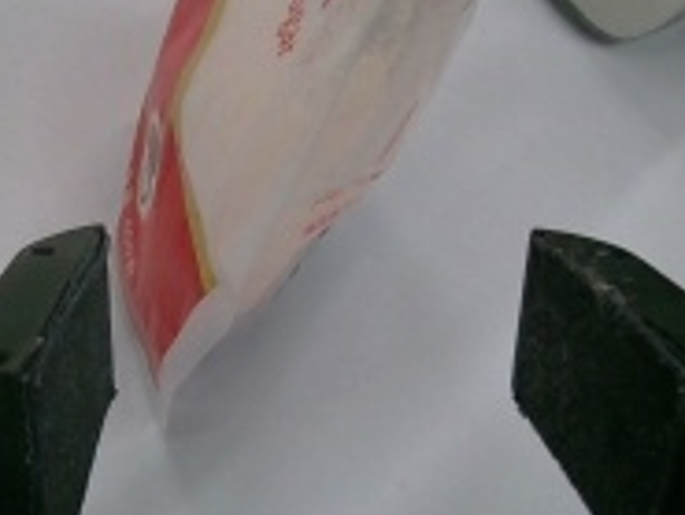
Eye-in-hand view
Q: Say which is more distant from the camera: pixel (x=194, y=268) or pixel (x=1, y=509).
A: Pixel (x=194, y=268)
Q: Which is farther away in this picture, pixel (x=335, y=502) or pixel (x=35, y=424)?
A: Pixel (x=335, y=502)
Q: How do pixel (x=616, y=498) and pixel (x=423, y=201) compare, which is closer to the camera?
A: Pixel (x=616, y=498)
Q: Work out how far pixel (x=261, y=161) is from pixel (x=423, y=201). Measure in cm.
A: About 12.1 cm
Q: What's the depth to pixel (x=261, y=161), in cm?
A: About 11.4 cm
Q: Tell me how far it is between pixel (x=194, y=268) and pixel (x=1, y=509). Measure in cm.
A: About 6.0 cm
